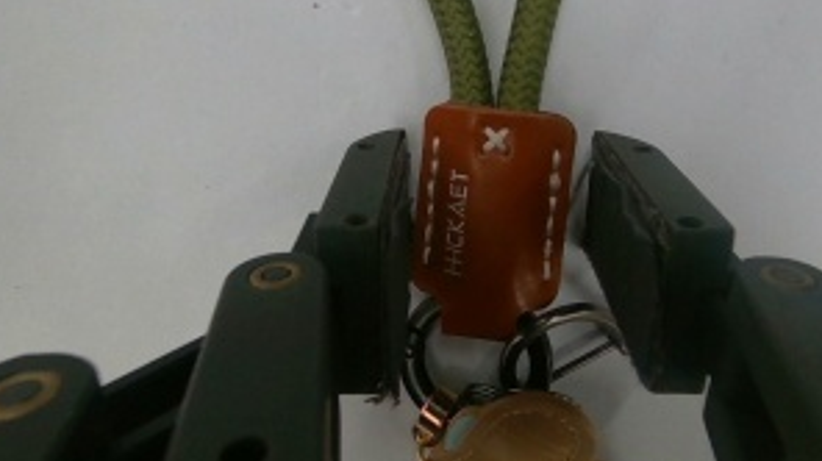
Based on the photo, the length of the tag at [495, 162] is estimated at 3.5 cm.
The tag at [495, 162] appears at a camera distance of 8.8 cm.
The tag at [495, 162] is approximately 2.2 cm in width.
